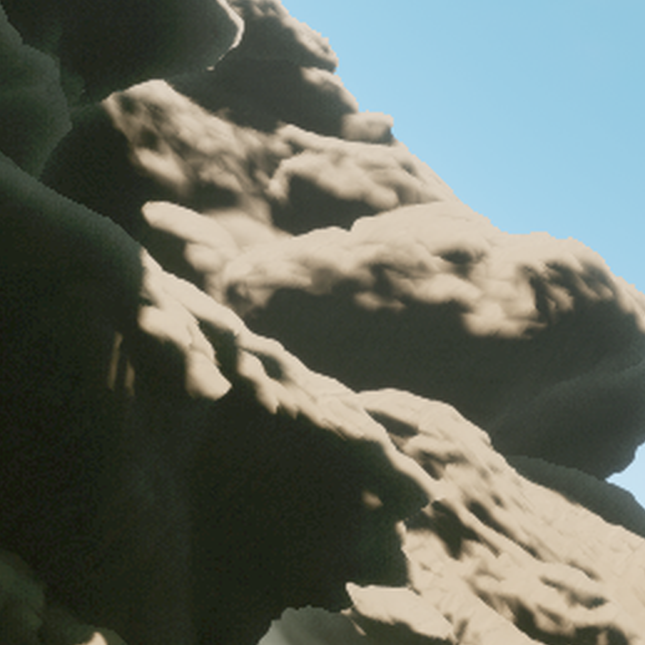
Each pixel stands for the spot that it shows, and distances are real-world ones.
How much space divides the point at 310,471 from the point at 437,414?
33782mm

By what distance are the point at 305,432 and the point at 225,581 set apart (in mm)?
6274

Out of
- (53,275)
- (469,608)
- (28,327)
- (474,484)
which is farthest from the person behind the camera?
(474,484)

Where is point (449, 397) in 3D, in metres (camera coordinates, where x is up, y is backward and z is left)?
(-6.60, -80.56, -11.73)

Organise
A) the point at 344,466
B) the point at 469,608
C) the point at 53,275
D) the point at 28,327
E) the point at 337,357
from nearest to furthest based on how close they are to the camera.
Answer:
1. the point at 28,327
2. the point at 53,275
3. the point at 344,466
4. the point at 469,608
5. the point at 337,357

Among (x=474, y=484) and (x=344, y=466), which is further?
(x=474, y=484)

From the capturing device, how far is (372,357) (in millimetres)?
81408

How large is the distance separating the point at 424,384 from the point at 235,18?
133ft

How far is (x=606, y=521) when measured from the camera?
246 ft

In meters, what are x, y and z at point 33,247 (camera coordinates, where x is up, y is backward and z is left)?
(2.44, -24.36, 9.26)

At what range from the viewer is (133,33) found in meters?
51.8

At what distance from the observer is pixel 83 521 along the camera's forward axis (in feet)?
77.8

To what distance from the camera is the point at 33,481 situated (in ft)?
75.1

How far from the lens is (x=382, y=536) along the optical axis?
120 feet

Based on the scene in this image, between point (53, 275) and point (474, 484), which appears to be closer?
point (53, 275)

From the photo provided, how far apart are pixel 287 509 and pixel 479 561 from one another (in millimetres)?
26288

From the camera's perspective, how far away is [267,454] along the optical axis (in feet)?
107

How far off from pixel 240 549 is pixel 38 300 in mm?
13198

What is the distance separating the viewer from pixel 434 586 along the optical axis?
53437mm

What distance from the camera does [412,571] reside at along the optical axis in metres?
36.9

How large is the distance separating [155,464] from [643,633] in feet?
123

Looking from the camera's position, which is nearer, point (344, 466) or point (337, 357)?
point (344, 466)

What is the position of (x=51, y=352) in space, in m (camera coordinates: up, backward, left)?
(-0.79, -23.28, 8.17)
